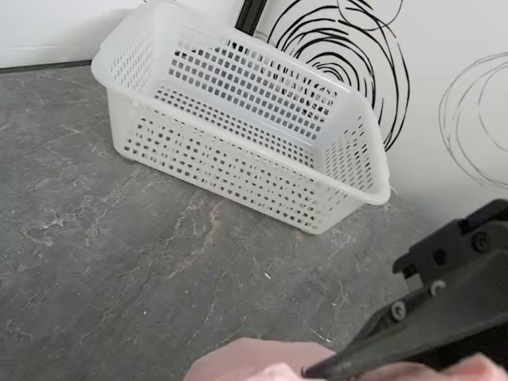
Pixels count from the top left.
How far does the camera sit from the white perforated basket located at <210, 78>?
0.669 m
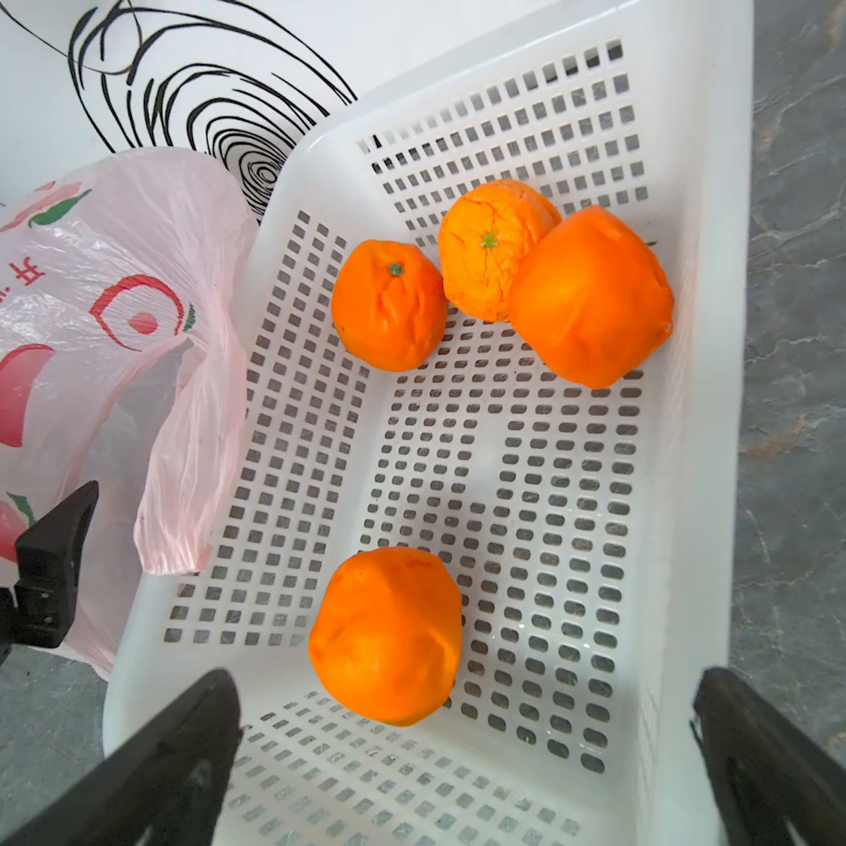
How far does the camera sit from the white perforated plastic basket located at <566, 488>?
0.255 m
